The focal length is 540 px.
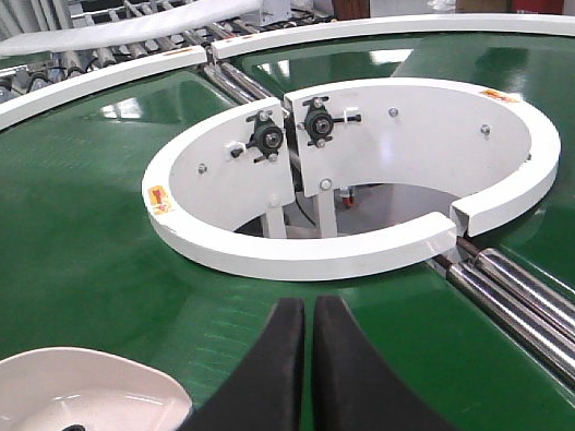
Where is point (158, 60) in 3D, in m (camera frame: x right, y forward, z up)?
(-0.340, 1.435, 0.411)

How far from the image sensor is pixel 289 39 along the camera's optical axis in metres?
1.540

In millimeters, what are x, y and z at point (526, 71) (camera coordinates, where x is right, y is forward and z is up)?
(515, 1144, 311)

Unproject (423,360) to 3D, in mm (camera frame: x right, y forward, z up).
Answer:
(129, 510, -137)

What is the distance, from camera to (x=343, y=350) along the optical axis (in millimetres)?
92

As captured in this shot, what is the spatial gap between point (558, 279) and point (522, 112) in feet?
1.234

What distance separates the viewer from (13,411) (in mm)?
482

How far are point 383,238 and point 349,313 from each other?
0.512 m

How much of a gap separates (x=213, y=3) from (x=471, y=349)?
1.696 metres

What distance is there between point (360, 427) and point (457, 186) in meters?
1.043

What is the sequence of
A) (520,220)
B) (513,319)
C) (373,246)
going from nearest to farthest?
1. (513,319)
2. (373,246)
3. (520,220)

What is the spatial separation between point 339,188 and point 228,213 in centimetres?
29.1

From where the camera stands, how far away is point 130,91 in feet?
4.451

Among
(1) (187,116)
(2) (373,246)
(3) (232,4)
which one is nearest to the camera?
(2) (373,246)

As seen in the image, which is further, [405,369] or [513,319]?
[513,319]

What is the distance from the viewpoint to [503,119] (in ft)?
2.948

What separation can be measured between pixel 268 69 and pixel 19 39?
3.911ft

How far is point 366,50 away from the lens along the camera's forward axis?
4.694 ft

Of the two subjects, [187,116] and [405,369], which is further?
[187,116]

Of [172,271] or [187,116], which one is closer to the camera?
[172,271]

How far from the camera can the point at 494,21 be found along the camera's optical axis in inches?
55.75

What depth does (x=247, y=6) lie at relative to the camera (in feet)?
6.059

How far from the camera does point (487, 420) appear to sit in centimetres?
44.8
